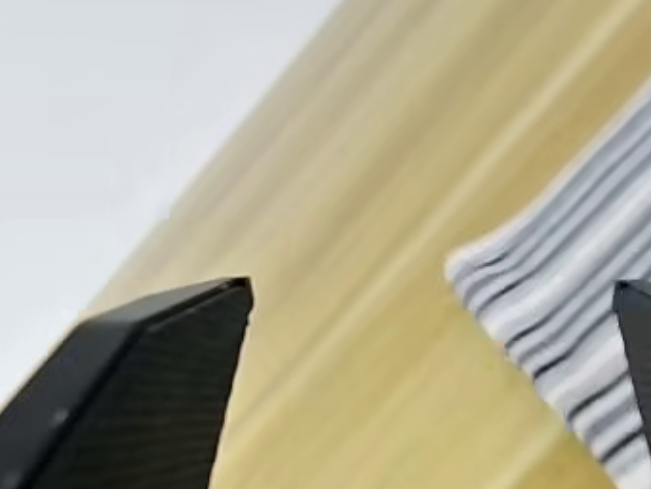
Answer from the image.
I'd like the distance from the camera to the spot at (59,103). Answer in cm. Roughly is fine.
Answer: 53 cm
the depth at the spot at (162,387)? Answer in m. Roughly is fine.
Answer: 0.07 m
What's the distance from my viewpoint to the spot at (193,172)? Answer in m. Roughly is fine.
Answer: 0.56 m
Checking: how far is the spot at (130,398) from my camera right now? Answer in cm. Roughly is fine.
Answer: 7 cm
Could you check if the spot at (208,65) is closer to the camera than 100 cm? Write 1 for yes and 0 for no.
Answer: 1
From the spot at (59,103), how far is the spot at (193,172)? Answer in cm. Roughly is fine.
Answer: 12 cm
